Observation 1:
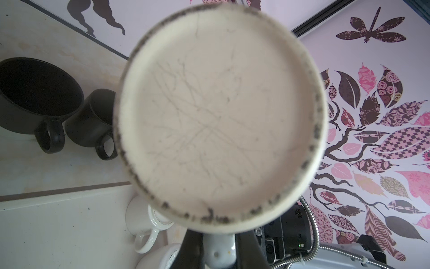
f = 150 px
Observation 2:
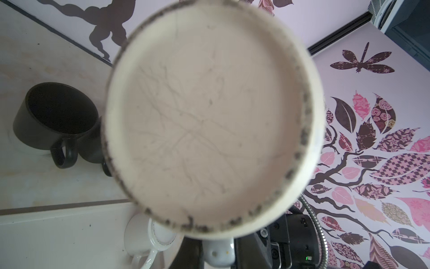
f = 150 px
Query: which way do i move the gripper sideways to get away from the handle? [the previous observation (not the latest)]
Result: Right.
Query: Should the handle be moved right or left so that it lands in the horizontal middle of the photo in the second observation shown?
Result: Right.
